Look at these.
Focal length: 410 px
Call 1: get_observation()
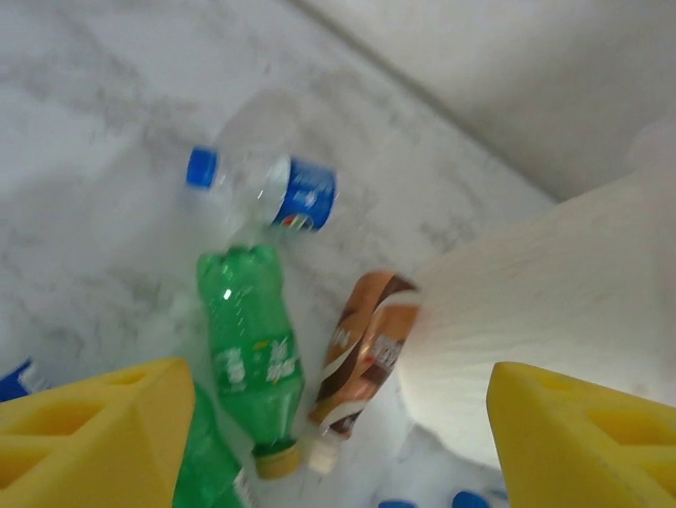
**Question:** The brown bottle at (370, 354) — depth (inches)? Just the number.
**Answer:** 12.7

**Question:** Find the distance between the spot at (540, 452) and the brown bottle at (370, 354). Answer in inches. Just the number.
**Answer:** 10.1

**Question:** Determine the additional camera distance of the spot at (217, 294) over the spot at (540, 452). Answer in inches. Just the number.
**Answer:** 8.0

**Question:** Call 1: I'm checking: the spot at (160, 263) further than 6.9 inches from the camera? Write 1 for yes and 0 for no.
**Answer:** 1

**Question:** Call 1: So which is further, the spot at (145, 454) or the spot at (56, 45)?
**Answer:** spot at (56, 45)

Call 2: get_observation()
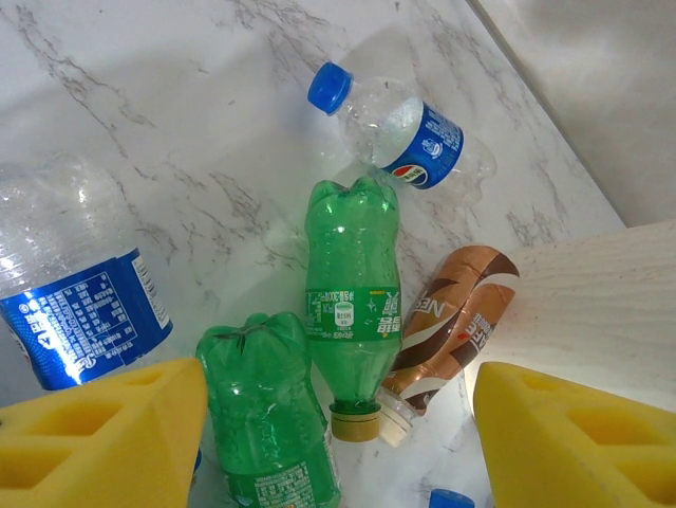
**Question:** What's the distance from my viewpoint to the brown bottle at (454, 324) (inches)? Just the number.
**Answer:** 11.6

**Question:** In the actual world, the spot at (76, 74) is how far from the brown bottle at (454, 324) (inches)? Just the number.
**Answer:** 10.9

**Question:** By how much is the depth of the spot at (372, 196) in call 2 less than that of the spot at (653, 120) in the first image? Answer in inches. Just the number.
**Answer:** 10.0

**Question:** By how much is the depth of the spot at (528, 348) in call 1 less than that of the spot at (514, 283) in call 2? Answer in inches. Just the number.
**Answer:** 2.0

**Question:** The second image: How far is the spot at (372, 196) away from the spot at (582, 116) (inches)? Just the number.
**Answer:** 16.9

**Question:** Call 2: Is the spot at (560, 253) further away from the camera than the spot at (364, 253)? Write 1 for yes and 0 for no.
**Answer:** 1

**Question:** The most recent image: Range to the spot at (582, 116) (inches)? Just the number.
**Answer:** 21.0

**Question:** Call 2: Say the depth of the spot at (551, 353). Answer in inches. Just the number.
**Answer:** 11.8

